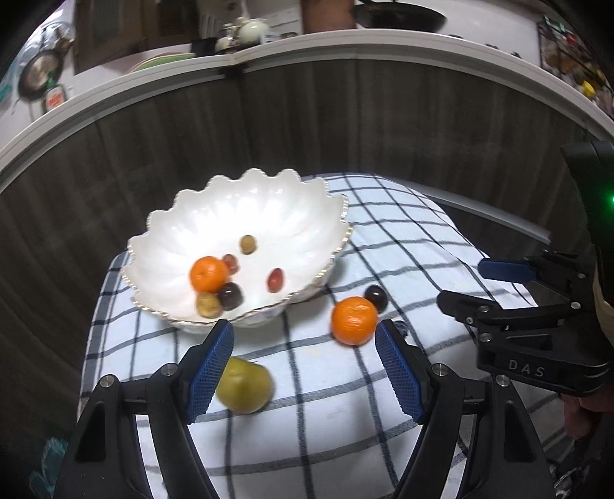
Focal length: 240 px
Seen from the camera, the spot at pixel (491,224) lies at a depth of 45.9 cm.
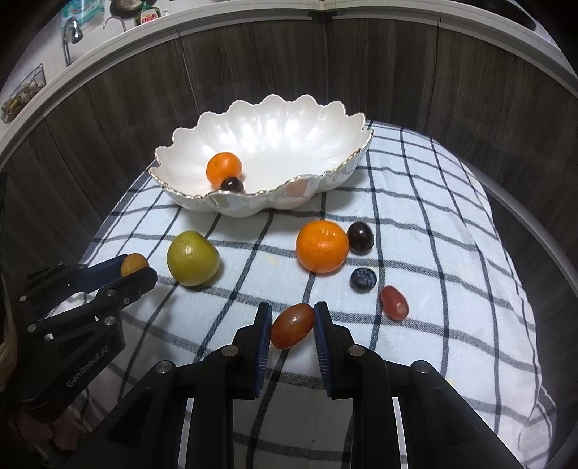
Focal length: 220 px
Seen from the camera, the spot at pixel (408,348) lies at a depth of 13.7 cm.
